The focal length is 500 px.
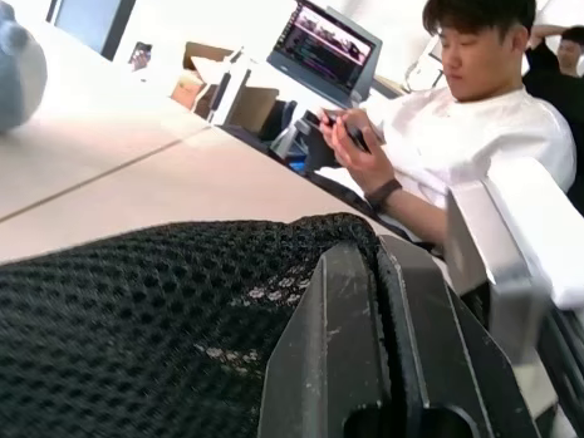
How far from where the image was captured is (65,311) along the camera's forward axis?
0.113m

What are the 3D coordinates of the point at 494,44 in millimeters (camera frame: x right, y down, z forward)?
(380, -328, 914)

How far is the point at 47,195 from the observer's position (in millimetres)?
342

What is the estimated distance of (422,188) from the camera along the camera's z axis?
0.941 meters

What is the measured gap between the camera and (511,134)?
0.885m

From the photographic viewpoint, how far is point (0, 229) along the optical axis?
293 millimetres

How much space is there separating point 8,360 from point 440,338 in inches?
3.84

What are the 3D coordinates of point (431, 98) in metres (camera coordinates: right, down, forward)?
(0.294, -0.253, 1.033)

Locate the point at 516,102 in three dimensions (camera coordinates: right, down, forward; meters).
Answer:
(0.425, -0.221, 0.916)

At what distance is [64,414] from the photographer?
109mm

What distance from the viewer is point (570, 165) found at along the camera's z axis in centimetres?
86.6

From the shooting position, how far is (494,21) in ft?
2.984

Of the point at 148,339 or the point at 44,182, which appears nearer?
the point at 148,339

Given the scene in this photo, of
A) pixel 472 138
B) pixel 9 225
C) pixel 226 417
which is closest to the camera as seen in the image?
pixel 226 417

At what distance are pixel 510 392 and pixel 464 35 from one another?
98.3 cm

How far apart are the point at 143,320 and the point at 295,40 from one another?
4.772ft

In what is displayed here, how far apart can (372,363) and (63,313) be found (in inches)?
3.13

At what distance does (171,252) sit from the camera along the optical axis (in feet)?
0.360

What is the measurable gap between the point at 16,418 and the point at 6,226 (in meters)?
0.215

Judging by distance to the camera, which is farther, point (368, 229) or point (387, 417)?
point (368, 229)

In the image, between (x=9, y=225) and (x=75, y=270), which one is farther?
(x=9, y=225)

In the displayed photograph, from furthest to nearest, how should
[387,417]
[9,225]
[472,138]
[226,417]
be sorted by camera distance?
[472,138], [9,225], [226,417], [387,417]

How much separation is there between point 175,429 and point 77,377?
2.4 centimetres
